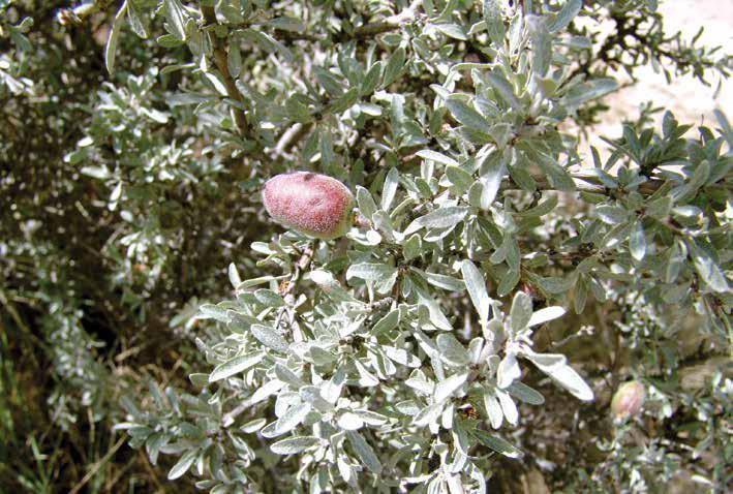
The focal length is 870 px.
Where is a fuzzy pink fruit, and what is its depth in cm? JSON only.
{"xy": [309, 204], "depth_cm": 22.5}
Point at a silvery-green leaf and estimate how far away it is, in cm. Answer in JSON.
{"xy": [477, 290], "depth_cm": 21.3}
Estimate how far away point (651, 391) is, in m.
0.333
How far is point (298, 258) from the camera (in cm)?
25.6
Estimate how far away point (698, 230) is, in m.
0.209
